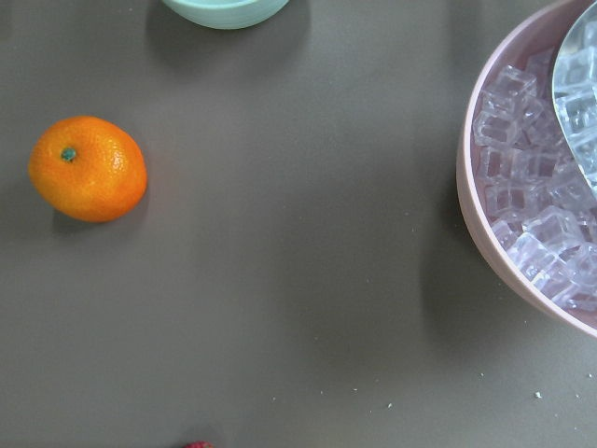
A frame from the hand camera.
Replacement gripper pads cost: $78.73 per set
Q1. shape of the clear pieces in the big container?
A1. Small cubes

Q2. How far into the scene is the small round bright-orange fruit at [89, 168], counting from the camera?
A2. 278 millimeters.

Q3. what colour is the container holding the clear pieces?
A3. The container is pale pink.

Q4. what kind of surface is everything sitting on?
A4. It's all on a plain, smooth grey-brown surface.

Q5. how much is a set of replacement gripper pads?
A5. $78.73 per set

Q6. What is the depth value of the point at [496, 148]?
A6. 288 millimeters.

